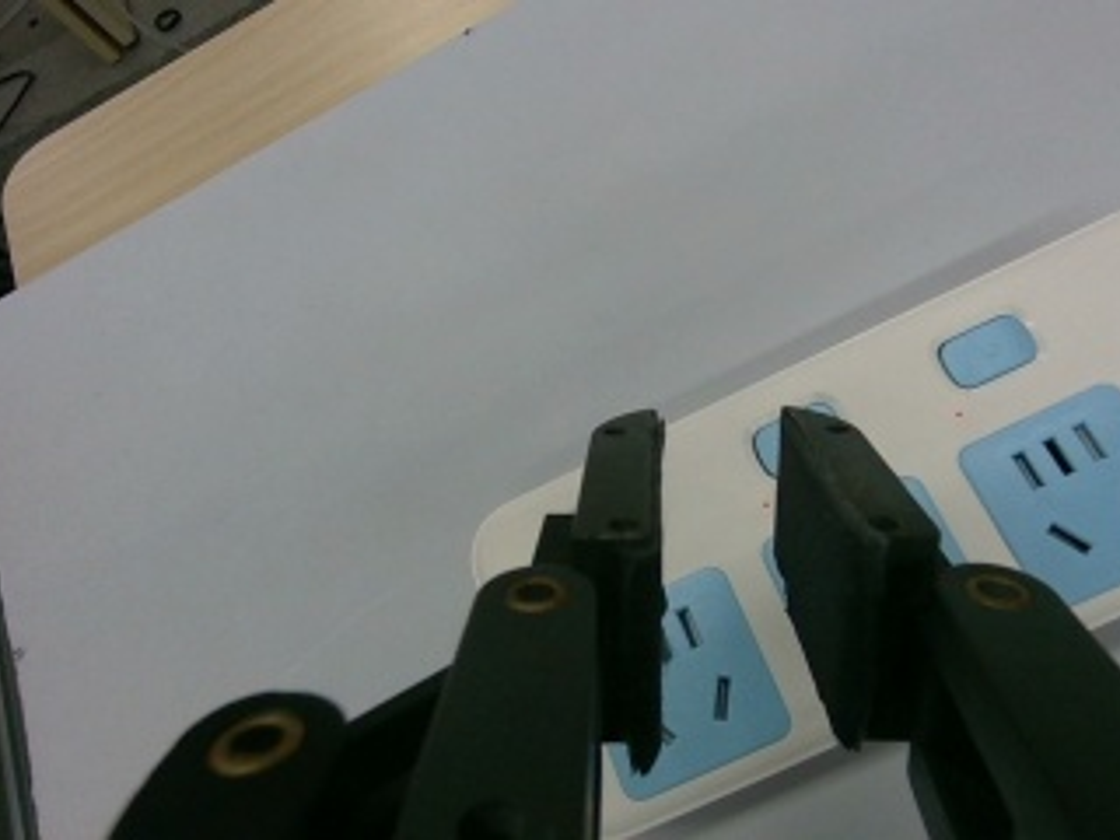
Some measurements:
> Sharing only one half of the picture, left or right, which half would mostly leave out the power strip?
left
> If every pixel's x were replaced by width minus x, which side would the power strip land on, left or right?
left
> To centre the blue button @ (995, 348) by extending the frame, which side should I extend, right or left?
right
